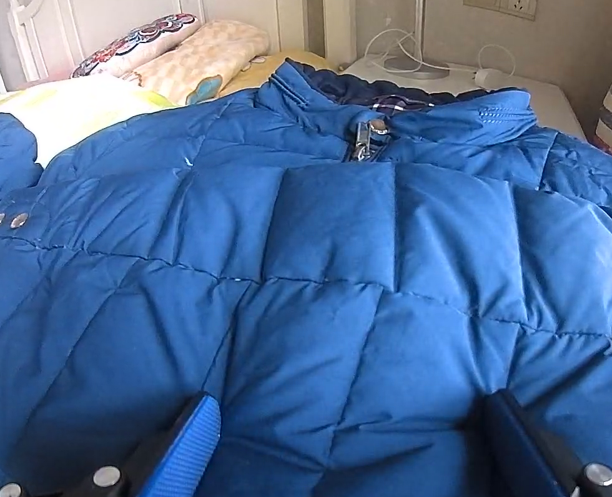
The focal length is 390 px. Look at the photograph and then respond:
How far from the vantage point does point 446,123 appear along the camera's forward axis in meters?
0.20

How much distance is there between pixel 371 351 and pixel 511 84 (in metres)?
0.82

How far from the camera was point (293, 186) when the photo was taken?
176 millimetres

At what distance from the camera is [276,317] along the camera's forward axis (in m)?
0.13

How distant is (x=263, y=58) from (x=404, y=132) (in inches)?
32.05

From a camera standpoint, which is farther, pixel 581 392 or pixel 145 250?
pixel 145 250

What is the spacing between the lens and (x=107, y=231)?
18.1 cm

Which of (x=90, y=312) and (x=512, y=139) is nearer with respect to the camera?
(x=90, y=312)

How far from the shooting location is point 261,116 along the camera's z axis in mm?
250

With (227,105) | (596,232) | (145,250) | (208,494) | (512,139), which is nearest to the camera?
(208,494)

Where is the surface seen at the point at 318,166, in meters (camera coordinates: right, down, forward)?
(0.006, -0.040, 0.186)

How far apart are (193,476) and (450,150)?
0.614 feet

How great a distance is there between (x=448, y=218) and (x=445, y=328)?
0.152ft

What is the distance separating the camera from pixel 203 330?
0.13 meters

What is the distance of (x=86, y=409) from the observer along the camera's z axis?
11.2 cm

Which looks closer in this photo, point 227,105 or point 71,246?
point 71,246

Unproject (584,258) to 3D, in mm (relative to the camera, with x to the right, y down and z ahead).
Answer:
(105, 0, 119)

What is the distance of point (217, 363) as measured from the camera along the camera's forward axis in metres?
0.12

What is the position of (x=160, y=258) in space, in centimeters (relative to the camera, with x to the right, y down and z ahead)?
(-6.4, 0.3, 16.0)

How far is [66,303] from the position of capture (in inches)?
5.95

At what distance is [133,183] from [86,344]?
10.2 centimetres

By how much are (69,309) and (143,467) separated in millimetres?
107

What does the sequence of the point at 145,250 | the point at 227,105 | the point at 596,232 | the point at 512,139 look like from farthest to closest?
1. the point at 227,105
2. the point at 512,139
3. the point at 145,250
4. the point at 596,232
